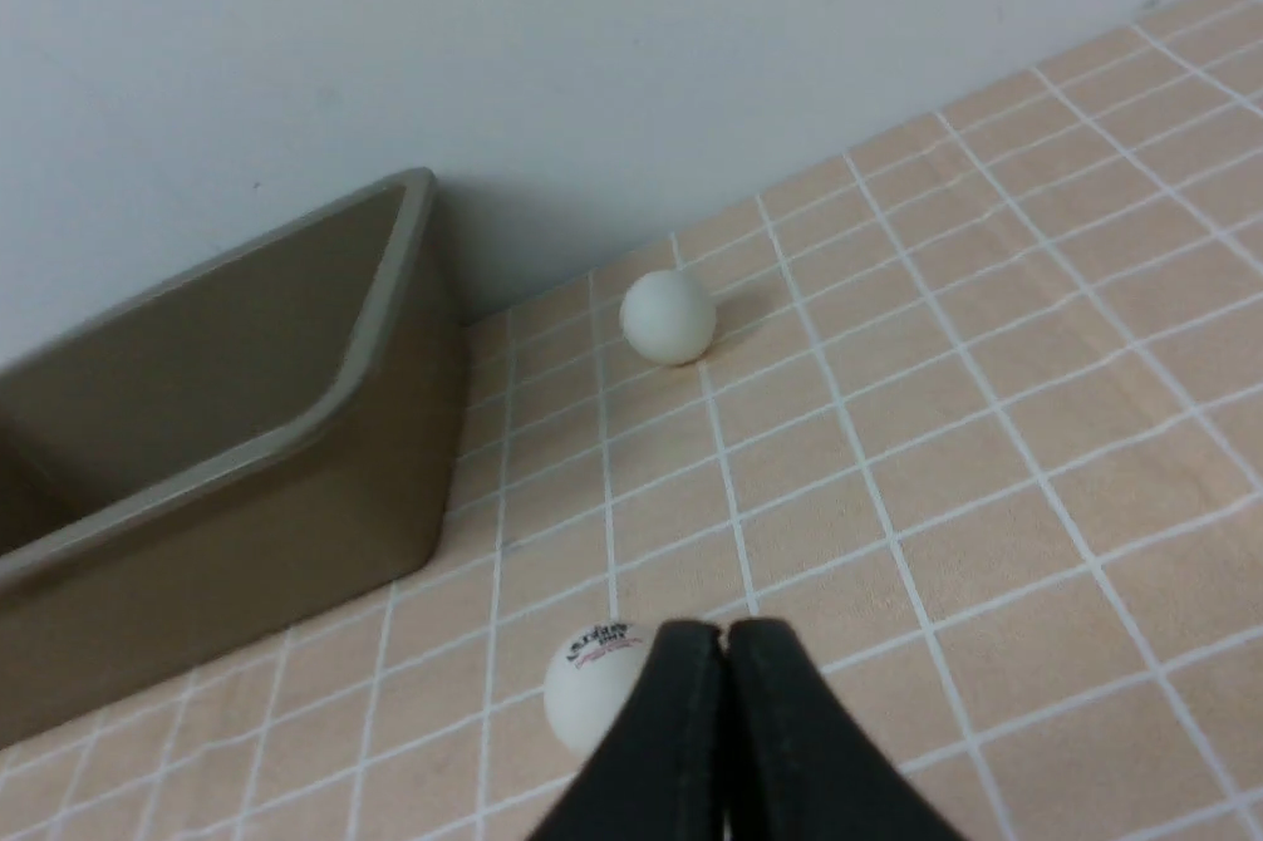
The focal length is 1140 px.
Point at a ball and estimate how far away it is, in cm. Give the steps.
Pixel: (667, 309)
Endpoints: (620, 318), (714, 318)
Size in pixels = 714 - 620 = 94 px
Actual size: about 3.9 cm
Distance from the camera = focal length * actual size / size in pixels = 1140 * 3.9 / 94 = 47.3 cm
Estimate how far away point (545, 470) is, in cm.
46.6
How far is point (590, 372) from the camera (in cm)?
51.2
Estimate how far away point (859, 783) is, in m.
0.08
